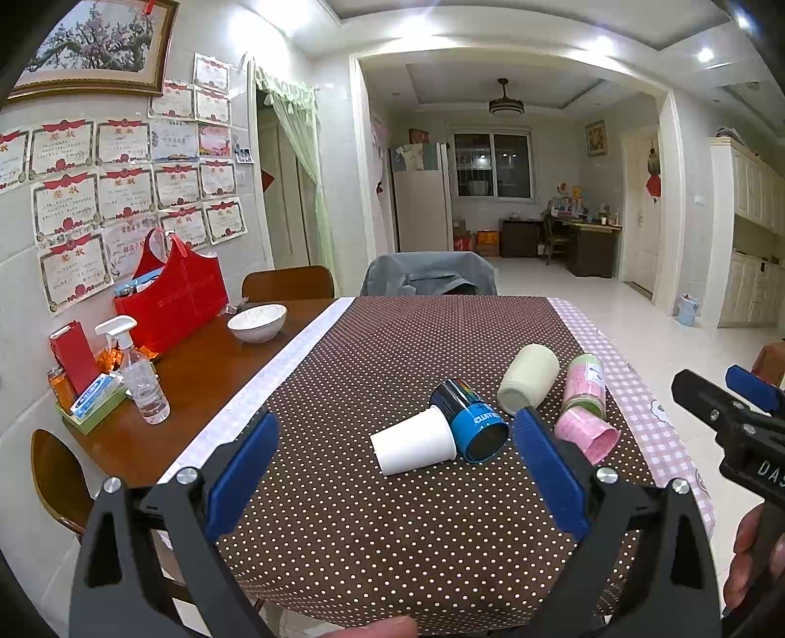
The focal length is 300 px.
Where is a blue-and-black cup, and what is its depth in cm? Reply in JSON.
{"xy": [471, 426], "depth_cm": 33.0}
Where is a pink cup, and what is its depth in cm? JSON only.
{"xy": [587, 436], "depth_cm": 29.2}
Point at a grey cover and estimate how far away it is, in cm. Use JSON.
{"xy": [432, 275], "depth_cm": 114.9}
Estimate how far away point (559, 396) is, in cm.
44.1
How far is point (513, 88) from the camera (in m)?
2.936
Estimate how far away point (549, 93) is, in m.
2.893
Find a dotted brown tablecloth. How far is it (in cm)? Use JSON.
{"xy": [393, 540], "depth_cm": 25.5}
